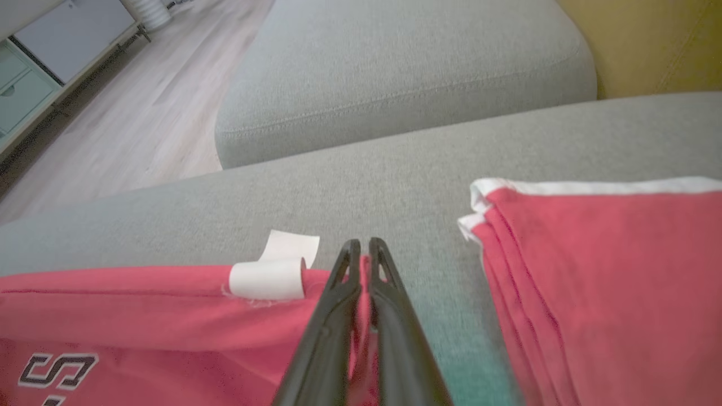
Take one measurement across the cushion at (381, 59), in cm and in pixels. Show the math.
Real size ~ 50.1 cm
Edge pixels: (229, 88), (573, 23)
Apparent size = sqrt((573 - 229)**2 + (88 - 23)**2) = 350 px
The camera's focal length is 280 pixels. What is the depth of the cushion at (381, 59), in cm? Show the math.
Depth = focal length * real size / apparent size = 280 * 50.1 / 350 = 40.1 cm
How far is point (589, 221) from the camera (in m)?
0.118
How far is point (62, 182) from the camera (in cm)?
124.2
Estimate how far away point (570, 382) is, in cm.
8.6
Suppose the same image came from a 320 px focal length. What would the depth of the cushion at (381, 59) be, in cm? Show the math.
Depth = focal length * real size / apparent size = 320 * 50.1 / 350 = 45.8 cm
